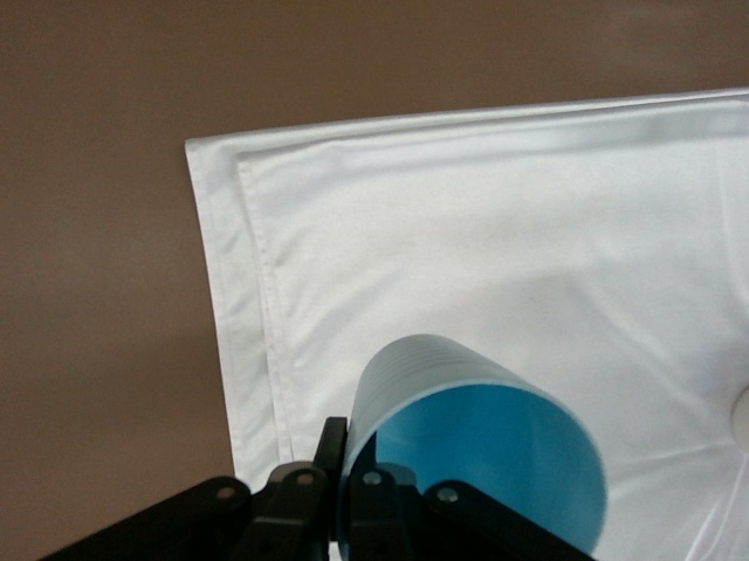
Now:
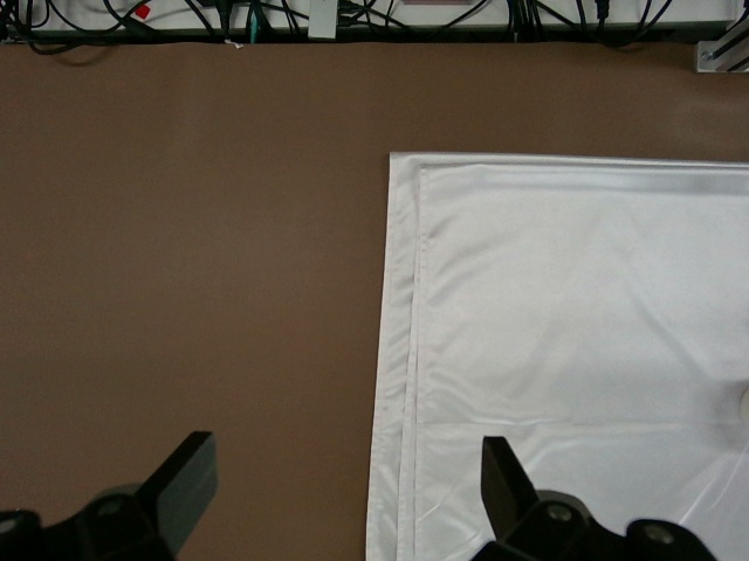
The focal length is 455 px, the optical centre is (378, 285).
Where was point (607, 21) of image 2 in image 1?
out of view
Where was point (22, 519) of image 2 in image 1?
on the gripper
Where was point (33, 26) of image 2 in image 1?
out of view
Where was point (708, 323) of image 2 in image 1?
[682, 320]
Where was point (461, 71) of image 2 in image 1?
out of view
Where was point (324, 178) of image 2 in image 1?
[89, 196]
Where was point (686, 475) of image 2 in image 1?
[675, 522]
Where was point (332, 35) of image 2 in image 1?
out of view
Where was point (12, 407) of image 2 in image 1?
out of view
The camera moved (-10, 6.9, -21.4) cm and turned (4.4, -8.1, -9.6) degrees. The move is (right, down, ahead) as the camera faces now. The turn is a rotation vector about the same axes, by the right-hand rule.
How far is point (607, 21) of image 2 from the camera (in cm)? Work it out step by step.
Match in image 1: out of view, so can't triangulate
Depth by eye ≈ 60.8 cm
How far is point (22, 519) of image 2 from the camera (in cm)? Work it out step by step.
Match in image 1: it moves with the camera, so can't triangulate
Depth by eye ≈ 10.0 cm
